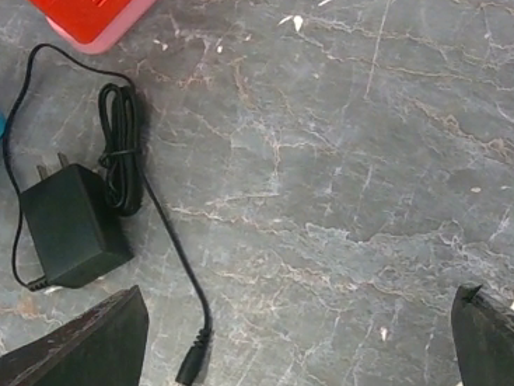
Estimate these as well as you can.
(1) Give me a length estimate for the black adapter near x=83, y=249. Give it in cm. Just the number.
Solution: 5.4
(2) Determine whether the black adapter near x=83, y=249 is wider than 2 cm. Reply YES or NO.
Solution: YES
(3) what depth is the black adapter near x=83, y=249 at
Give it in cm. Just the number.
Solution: 27.6
